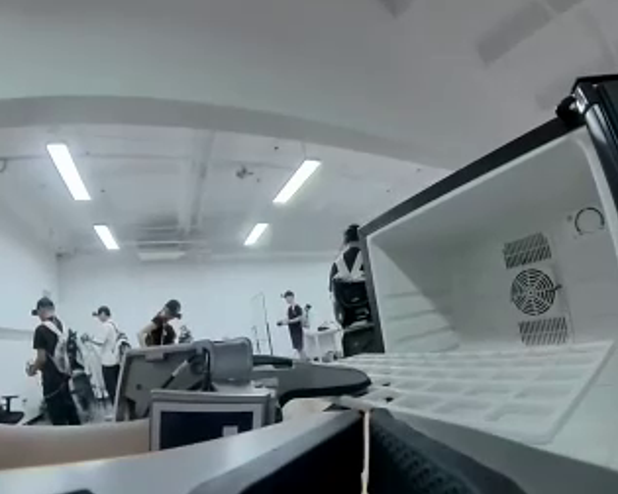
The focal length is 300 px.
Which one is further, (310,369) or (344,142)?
(344,142)

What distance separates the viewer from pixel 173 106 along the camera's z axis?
1325mm

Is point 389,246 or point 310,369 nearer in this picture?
point 310,369

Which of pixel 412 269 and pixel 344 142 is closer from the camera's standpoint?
pixel 412 269

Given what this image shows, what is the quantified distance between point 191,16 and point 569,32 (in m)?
3.508

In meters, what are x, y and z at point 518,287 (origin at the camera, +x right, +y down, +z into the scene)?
(0.354, 0.067, 0.420)

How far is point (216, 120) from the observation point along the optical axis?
146.7 centimetres

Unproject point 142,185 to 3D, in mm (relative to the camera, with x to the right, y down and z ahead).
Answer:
(-2255, -828, 3840)

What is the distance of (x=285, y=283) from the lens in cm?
543.5

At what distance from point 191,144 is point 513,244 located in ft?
11.605

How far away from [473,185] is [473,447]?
319 millimetres

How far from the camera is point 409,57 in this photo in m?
2.162

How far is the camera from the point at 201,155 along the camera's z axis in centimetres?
352.7

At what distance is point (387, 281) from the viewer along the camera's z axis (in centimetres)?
49.2

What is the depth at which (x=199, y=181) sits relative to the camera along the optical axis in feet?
13.054

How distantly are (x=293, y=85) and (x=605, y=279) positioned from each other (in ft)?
5.570

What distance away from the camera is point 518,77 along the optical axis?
261.5 centimetres
